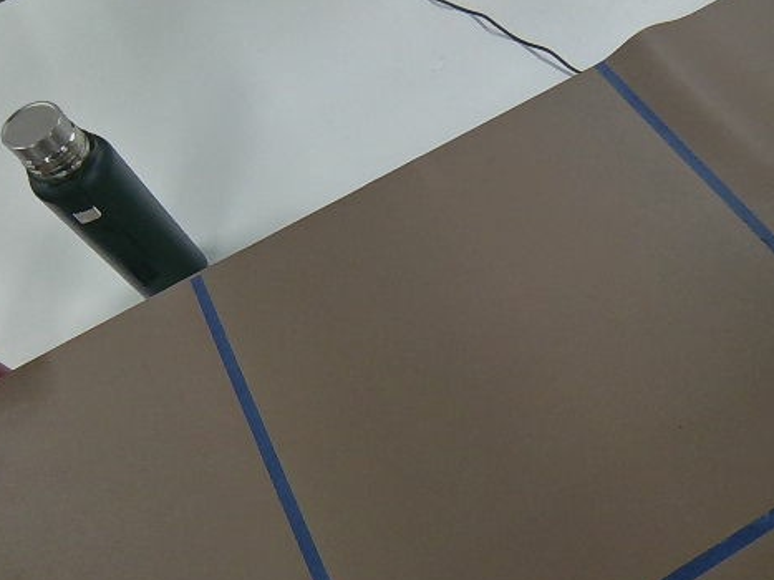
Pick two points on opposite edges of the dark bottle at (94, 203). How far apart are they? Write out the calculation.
Real size ≈ 6.5 cm
Edge pixels: (72, 226), (129, 169)
Apparent size = √((129 − 72)² + (226 − 169)²) = 81 px
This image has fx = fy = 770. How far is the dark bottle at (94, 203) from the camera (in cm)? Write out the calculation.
Depth = focal length × real size ÷ apparent size = 770 × 6.5 ÷ 81 = 61.8 cm
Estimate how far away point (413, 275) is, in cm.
61.8
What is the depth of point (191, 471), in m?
0.56
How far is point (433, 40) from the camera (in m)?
0.89
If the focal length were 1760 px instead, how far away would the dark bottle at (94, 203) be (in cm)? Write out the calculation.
Depth = focal length × real size ÷ apparent size = 1760 × 6.5 ÷ 81 = 141.2 cm
